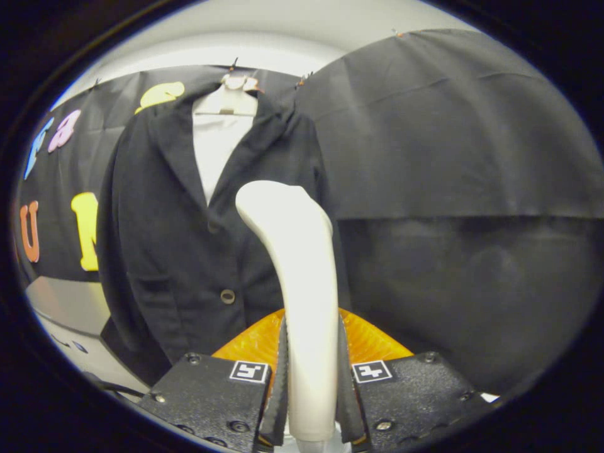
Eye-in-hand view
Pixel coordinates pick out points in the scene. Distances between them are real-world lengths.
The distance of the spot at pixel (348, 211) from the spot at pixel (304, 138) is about 0.252 m.
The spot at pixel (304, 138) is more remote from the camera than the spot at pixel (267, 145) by 0.059 m.
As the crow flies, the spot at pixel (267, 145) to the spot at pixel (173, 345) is 0.422 m.
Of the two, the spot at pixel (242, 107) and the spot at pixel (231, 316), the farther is the spot at pixel (242, 107).
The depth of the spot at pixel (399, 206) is 0.411 m.
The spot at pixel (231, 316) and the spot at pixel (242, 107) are 0.429 m apart.
